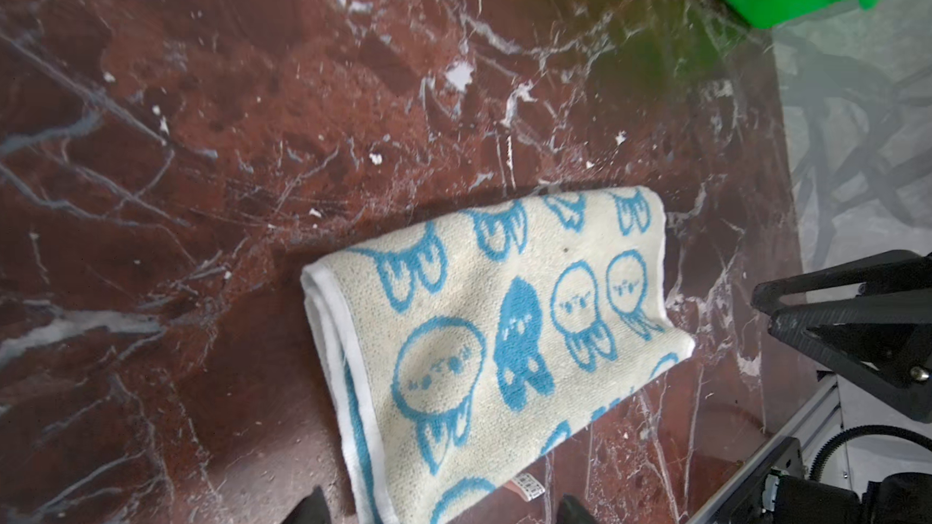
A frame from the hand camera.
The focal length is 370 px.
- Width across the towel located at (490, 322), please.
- 124 millimetres.
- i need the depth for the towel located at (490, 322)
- 187 millimetres.
